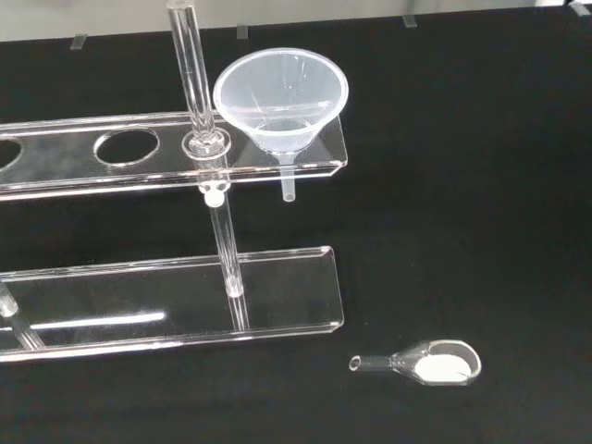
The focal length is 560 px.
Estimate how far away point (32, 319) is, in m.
0.529
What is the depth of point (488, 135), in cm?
70.2
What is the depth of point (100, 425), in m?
0.454
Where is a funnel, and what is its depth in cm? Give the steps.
Pixel: (281, 100)
Edge pixels: (251, 140), (341, 72)
Span in the image = √((341 - 251)² + (140 - 72)²) = 113 px
True span ≈ 7.7 cm
Depth = focal length · true span / span in the image = 560 · 7.7 / 113 = 38.2 cm
